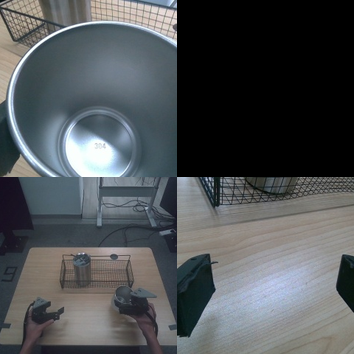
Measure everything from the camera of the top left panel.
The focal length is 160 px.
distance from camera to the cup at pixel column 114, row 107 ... 12cm.
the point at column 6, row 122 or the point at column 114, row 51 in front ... The point at column 6, row 122.
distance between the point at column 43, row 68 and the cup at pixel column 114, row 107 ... 6cm.
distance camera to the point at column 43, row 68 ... 9cm.
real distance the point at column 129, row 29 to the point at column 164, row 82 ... 4cm.
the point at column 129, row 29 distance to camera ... 9cm.
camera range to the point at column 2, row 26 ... 42cm.
